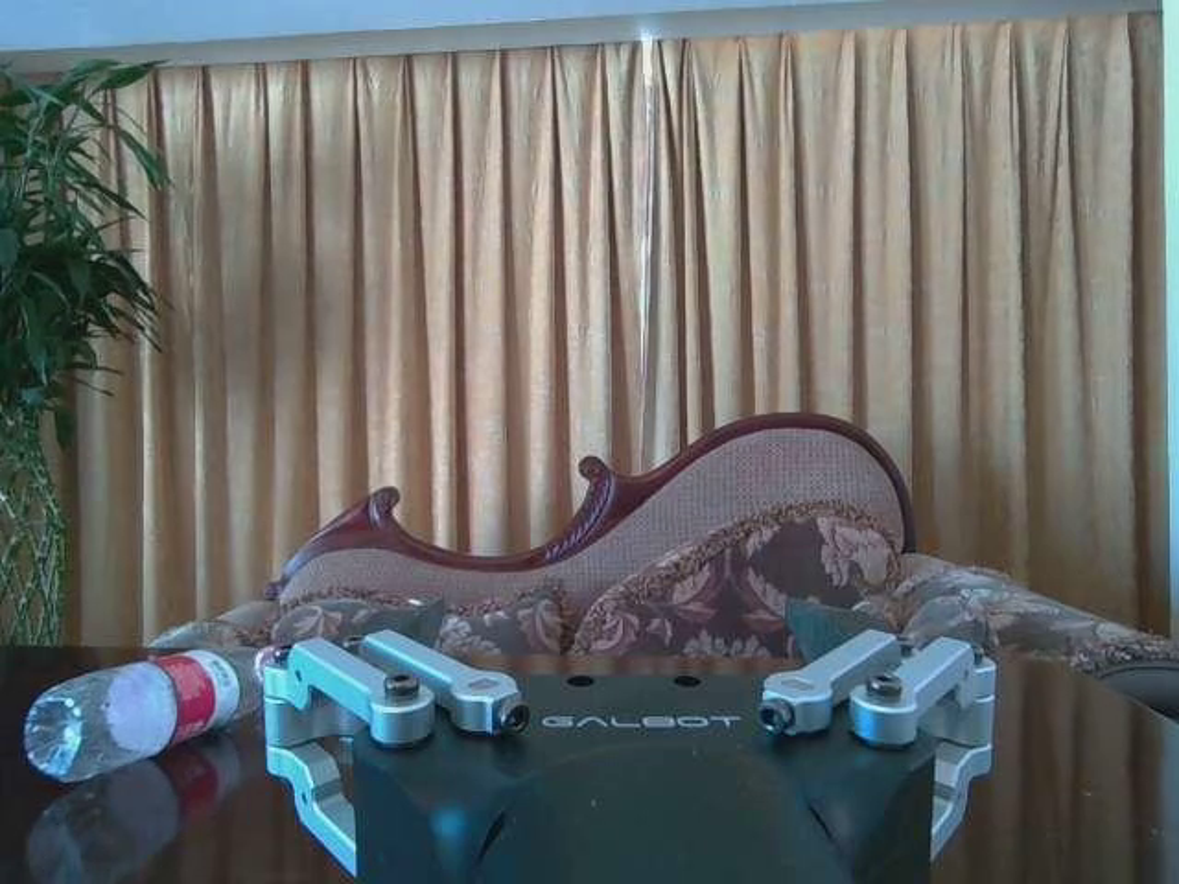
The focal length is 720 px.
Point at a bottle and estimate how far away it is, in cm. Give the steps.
Location: (104, 719)
Edges: (128, 665), (158, 750)
Size in pixels = sqrt((158 - 128)**2 + (750 - 665)**2) = 90 px
Physical size ~ 5.9 cm
Distance from the camera = focal length * physical size / size in pixels = 720 * 5.9 / 90 = 47.2 cm
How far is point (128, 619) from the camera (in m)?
2.547
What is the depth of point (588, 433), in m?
2.411
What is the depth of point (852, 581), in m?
1.531
